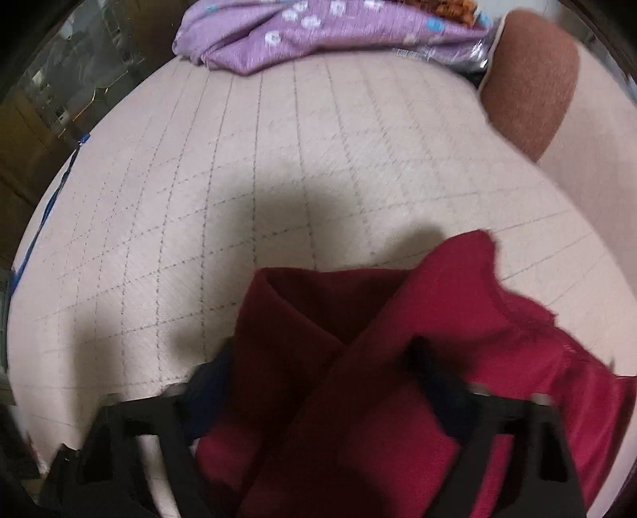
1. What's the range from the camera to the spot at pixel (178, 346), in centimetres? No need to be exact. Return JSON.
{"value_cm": 12}
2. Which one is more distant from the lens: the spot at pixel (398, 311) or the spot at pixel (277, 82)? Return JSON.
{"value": "spot at pixel (277, 82)"}
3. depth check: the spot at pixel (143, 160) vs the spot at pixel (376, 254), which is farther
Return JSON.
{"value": "spot at pixel (143, 160)"}
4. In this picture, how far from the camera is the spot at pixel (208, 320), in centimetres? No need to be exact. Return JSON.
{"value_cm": 12}
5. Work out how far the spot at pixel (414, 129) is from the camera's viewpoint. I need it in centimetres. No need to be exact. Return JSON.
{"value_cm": 17}
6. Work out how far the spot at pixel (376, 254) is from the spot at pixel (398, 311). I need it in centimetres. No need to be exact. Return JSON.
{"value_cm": 5}
